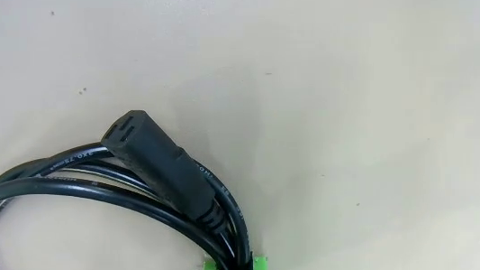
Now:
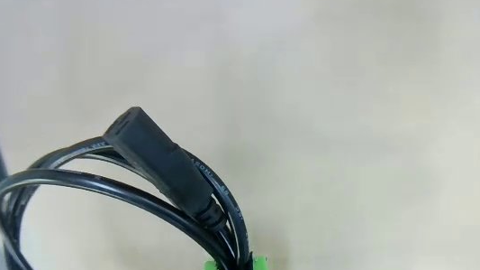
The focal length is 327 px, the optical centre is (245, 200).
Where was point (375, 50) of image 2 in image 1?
[460, 19]
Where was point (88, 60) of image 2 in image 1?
out of view
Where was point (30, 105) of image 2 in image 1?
out of view
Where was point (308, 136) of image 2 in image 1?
[341, 167]
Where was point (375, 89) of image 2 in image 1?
[454, 87]
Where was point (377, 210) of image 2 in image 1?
out of view
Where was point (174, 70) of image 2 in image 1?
[70, 24]
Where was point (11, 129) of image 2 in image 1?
out of view
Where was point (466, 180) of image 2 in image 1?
out of view
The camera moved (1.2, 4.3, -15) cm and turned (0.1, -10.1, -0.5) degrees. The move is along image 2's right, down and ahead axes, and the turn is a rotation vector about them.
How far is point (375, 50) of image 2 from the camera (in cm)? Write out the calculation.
In image 1: (460, 19)
Lens distortion: too large to triangulate
Depth ≈ 24.9 cm
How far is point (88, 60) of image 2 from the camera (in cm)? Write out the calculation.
In image 1: out of view, so can't triangulate
Depth ≈ 25.8 cm
